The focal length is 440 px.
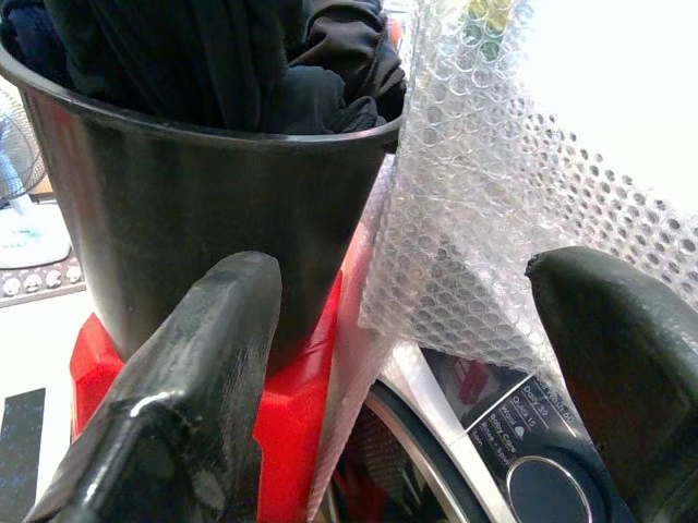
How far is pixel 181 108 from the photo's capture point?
24.7 cm

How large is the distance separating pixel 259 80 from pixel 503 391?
25.0 cm

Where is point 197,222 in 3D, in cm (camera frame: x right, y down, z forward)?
(-9.4, -2.1, 27.4)

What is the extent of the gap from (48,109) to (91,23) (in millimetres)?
49

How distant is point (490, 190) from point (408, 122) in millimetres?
52

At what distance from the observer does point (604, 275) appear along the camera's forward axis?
0.254 feet

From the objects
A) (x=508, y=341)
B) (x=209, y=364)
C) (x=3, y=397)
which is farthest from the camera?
(x=3, y=397)

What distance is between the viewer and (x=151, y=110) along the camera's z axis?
0.807ft

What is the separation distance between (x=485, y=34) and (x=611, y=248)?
10.3 cm

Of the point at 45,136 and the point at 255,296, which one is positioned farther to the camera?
the point at 45,136

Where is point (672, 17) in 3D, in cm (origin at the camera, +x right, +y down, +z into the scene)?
(10.1, -7.5, 13.8)

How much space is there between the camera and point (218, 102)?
0.801ft

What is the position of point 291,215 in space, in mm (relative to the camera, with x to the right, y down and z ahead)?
(-39, -28, 299)

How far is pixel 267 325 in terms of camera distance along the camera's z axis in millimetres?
86

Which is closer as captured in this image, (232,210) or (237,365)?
(237,365)

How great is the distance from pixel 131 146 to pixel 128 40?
2.00 inches

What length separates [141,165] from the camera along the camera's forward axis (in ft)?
0.775

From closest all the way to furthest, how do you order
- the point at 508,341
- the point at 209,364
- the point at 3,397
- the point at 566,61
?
the point at 209,364
the point at 566,61
the point at 508,341
the point at 3,397

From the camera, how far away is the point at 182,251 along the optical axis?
0.958 feet

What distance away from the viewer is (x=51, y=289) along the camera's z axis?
861 millimetres

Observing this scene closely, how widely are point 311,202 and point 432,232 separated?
3.83 inches

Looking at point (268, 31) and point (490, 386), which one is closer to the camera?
point (268, 31)

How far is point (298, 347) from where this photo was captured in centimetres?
44.7
